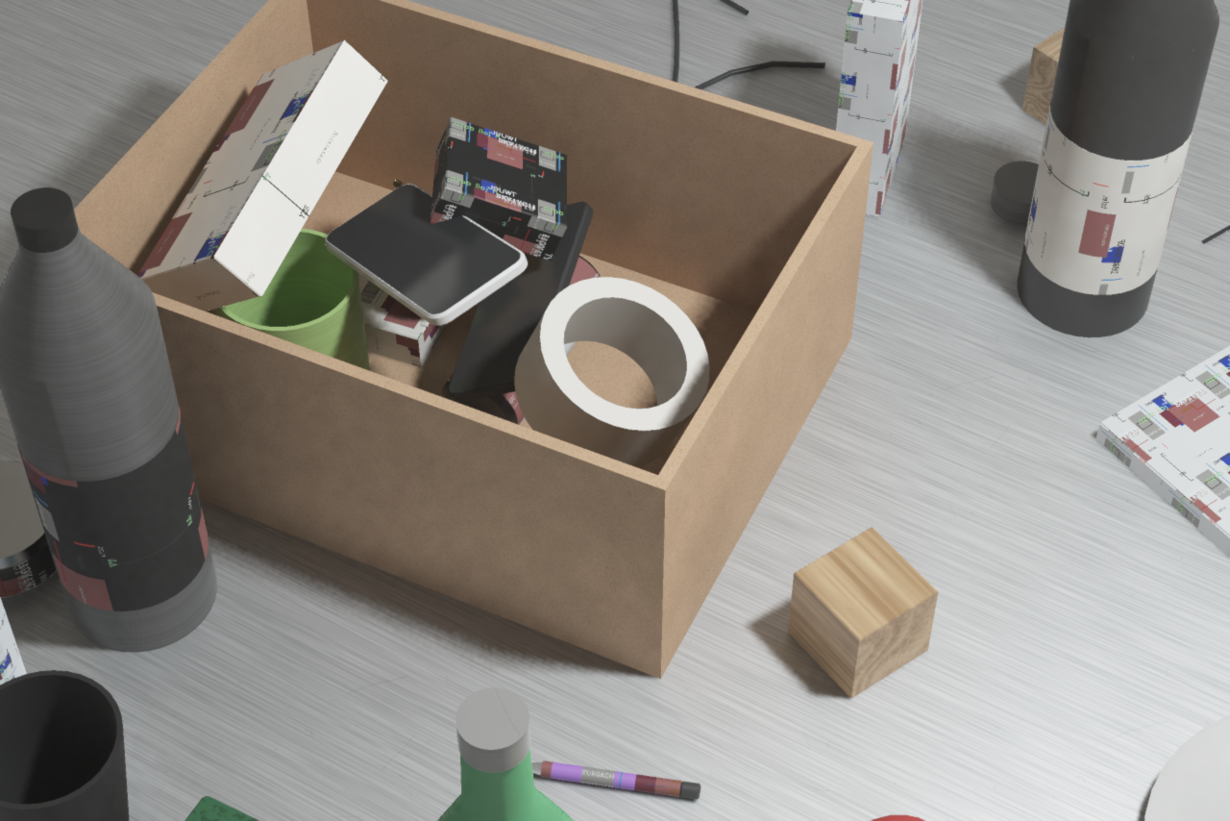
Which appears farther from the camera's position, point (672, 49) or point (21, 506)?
point (672, 49)

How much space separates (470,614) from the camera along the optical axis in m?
1.31

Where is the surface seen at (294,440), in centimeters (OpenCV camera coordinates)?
(-18.4, 1.7, 127.3)

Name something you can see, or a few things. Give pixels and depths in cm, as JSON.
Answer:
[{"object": "pen", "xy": [617, 779], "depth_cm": 122.1}, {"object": "box", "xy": [263, 180], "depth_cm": 128.0}]

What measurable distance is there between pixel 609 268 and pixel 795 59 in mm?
263

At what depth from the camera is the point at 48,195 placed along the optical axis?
1.09m

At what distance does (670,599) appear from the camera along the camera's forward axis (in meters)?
1.24

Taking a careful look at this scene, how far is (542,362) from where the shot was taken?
1.26 meters

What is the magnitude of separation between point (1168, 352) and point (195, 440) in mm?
627

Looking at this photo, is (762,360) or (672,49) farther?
(672,49)

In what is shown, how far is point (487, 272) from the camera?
1.28 meters

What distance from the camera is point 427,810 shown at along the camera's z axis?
121.8 cm

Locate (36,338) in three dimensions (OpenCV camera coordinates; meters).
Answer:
(-0.289, -0.036, 1.109)

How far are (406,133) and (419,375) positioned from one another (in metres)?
0.18

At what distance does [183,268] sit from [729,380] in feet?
1.08

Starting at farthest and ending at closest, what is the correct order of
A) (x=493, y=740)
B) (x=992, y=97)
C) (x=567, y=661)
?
(x=992, y=97) → (x=567, y=661) → (x=493, y=740)

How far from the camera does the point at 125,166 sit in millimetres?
1316

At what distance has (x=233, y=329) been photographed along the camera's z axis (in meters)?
1.23
